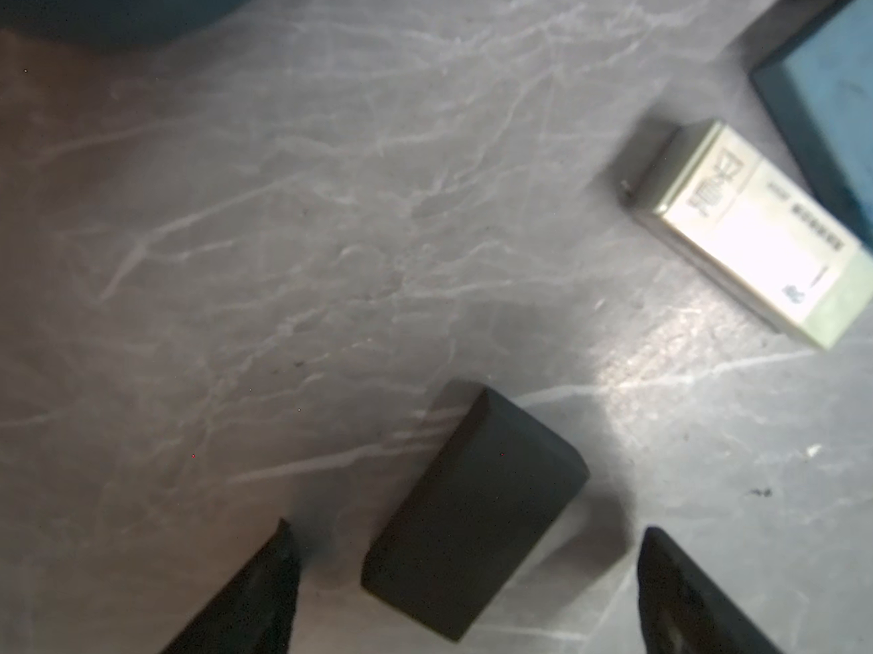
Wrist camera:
When the wrist drifts left in the image from above the blue eraser near <867, 93>, is it going toward or away from the black eraser near <496, 486>? Return JSON. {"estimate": "toward"}
If I'm looking into the lens and want the black eraser near <496, 486> moved next to the blue eraser near <867, 93>, do I move it to my right or left? Return JSON. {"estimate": "left"}
